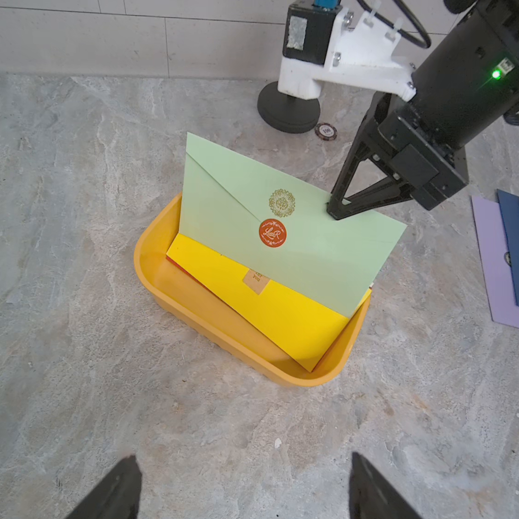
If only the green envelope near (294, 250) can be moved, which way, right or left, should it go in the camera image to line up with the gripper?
left
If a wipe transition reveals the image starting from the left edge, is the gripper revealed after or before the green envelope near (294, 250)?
before
